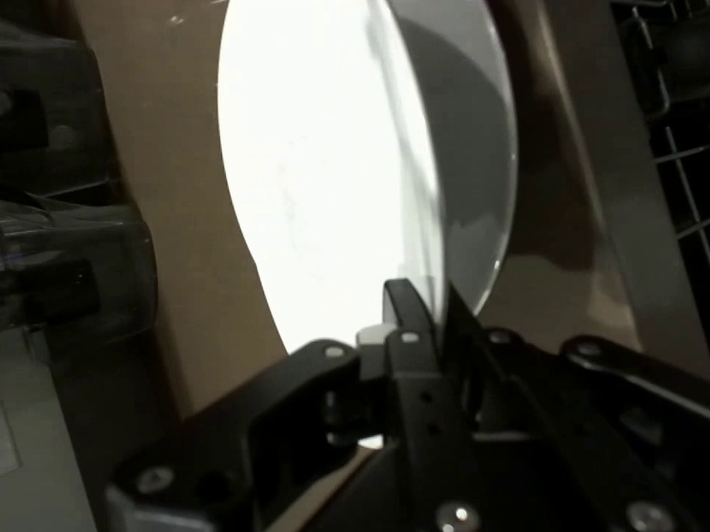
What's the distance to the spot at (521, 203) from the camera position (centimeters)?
Roughly 19.0 centimeters
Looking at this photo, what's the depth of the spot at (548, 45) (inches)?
Roughly 6.7 inches
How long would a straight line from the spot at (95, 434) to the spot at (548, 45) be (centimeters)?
Roughly 65.2 centimeters
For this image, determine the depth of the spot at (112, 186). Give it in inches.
Roughly 23.2 inches
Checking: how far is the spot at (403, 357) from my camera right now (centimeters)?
Roughly 12.1 centimeters
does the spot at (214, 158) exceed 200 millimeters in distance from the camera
Yes
